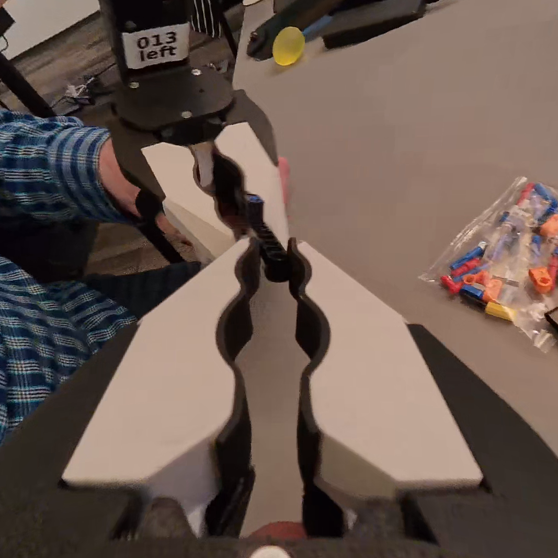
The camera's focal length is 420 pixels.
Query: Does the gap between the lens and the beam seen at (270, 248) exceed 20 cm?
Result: no
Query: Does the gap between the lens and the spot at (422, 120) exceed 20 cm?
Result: yes
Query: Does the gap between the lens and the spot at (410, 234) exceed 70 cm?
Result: no
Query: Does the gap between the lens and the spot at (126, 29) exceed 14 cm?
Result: yes
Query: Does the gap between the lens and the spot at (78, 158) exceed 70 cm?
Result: no
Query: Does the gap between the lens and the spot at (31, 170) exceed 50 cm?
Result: no
